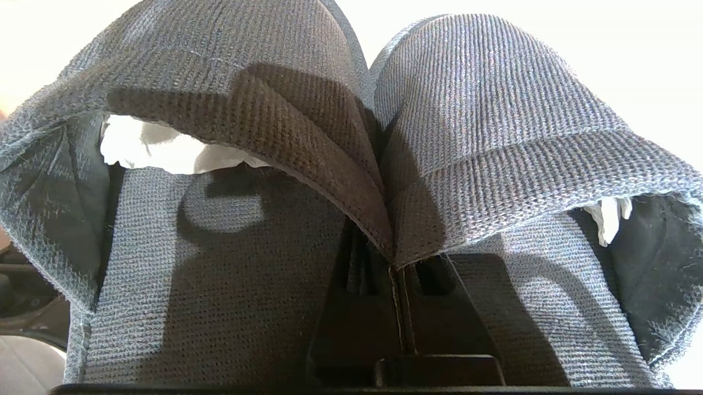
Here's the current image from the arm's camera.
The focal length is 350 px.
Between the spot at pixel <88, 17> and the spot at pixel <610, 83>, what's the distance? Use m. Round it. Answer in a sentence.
The actual distance between the spot at pixel <88, 17> and the spot at pixel <610, 83> is close to 0.56 m.
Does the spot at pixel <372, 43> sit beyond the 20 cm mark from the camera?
yep
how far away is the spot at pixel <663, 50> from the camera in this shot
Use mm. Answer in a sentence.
Along the camera's viewing axis, the spot at pixel <663, 50> is 372 mm out.
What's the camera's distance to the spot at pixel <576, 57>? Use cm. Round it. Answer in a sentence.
The distance between the lens and the spot at pixel <576, 57> is 38 cm.
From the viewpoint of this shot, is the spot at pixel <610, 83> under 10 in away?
nope
